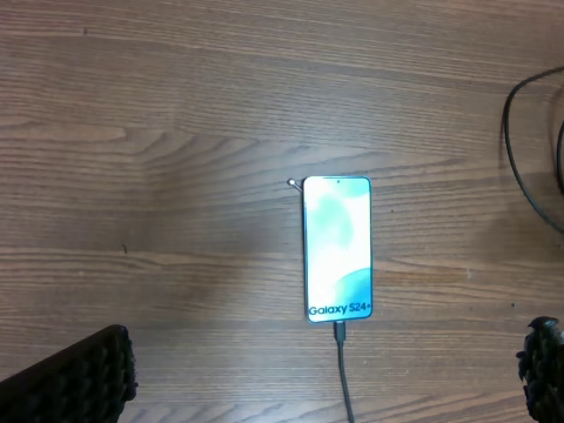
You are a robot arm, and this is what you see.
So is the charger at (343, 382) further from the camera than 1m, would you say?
no
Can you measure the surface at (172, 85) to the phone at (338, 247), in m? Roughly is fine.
0.24m or so.
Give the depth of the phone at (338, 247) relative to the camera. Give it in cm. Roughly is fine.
It's about 41cm away.
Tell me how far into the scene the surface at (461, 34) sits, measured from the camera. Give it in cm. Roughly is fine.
Around 43cm.
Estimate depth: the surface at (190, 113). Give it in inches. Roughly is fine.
The surface at (190, 113) sits about 16in away.
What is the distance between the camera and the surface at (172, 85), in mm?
Roughly 399mm.
